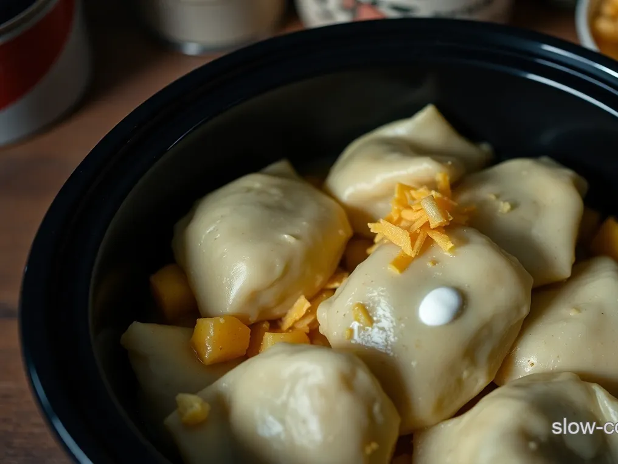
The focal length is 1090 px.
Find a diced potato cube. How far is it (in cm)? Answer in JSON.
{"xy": [220, 339], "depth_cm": 39.1}
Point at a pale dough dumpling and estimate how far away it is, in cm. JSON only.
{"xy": [420, 346], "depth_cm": 37.2}
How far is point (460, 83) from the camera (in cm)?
45.1
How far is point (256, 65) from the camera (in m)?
0.431
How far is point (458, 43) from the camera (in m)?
0.445
